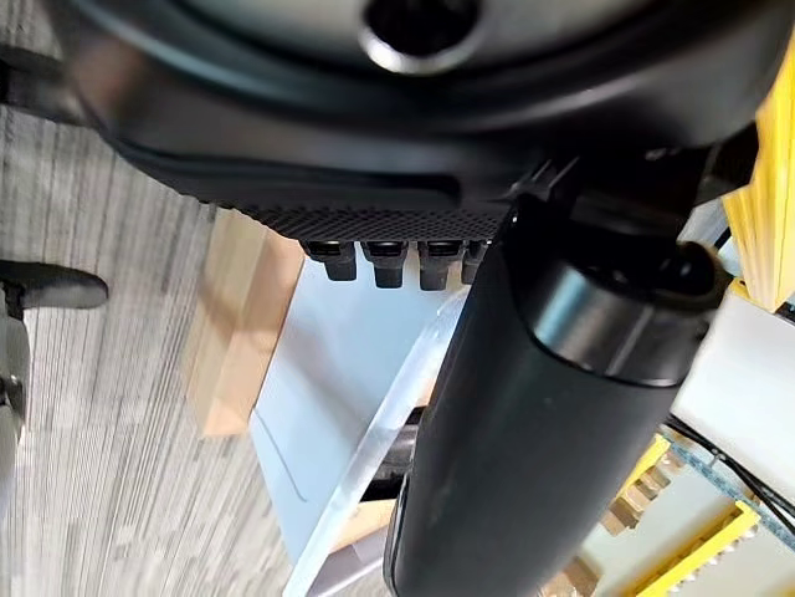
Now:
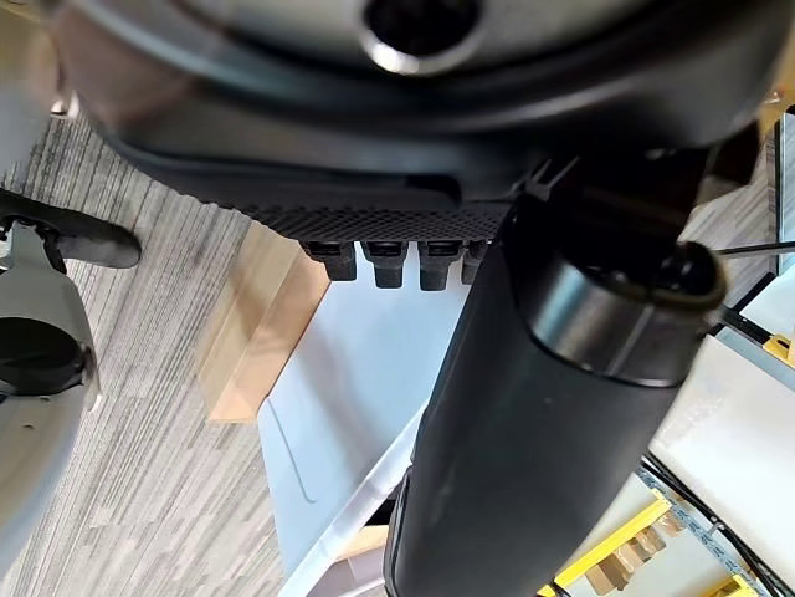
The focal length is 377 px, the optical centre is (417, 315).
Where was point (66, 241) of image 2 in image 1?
[33, 293]
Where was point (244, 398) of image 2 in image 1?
[232, 410]
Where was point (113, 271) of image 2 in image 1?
[85, 312]
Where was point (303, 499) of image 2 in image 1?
[297, 499]
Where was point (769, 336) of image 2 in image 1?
[733, 278]
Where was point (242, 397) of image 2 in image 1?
[231, 409]
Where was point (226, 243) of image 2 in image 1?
[189, 267]
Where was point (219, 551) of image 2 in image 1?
[246, 548]
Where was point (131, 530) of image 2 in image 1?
[156, 542]
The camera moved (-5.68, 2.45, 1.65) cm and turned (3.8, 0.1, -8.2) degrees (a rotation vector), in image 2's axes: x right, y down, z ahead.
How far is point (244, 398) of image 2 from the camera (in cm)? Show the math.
In image 1: (232, 410)
Lens distortion: small
Without the rotation = (232, 410) rotated by (-3.8, -0.1, 8.2) degrees = (214, 409)
Disparity in x = 214 - 244 = -30 px
Pixels from centre = 214 - 417 = -203 px
Depth = (focal length × move right - pixels from centre × move ahead) / disparity = (377 × (-5.68) - (-203) × 1.65) / (-30) = (-2141.36 - (-334.95)) / (-30) = -1806.41 / (-30) = 60.2 cm
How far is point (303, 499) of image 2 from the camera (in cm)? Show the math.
In image 1: (297, 499)
Lens distortion: small
Without the rotation = (297, 499) rotated by (-3.8, -0.1, 8.2) degrees = (264, 511)
Disparity in x = 264 - 303 = -39 px
Pixels from centre = 264 - 417 = -153 px
Depth = (focal length × move right - pixels from centre × move ahead) / disparity = (377 × (-5.68) - (-153) × 1.65) / (-39) = (-2141.36 - (-252.45)) / (-39) = -1888.91 / (-39) = 48.4 cm
